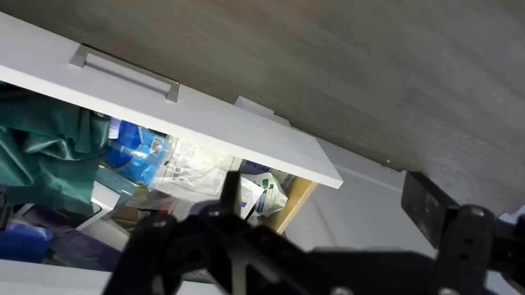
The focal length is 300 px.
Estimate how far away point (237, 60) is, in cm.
105.7
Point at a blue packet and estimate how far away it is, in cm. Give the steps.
Position in the image: (135, 152)
Edges: (110, 139), (159, 165)
Size in pixels = √((159 - 110)² + (165 - 139)²) = 55 px
Real size ≈ 8.9 cm
Depth = focal length × real size / size in pixels = 300 × 8.9 / 55 = 48.5 cm
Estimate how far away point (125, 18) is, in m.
0.919
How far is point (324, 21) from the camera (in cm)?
102.1
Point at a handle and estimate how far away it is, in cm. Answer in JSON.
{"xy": [79, 58], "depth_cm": 41.2}
